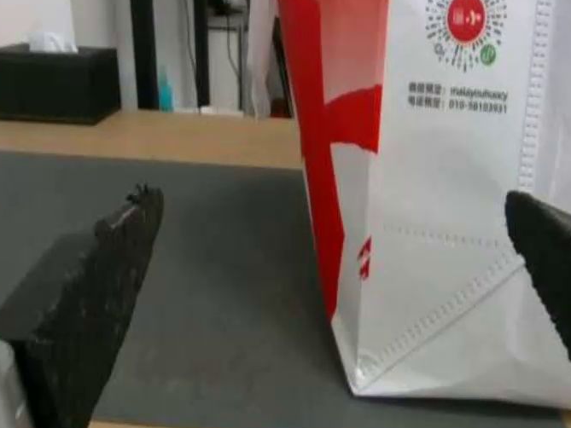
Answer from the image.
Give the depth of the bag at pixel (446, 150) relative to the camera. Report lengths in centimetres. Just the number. 24.4
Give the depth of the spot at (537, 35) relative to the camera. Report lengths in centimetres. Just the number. 22.7
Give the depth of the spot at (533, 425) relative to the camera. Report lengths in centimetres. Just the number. 28.1
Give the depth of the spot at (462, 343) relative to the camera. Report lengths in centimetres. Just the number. 27.2
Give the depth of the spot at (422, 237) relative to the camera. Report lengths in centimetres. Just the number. 25.8
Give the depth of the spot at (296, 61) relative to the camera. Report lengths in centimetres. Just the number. 30.7
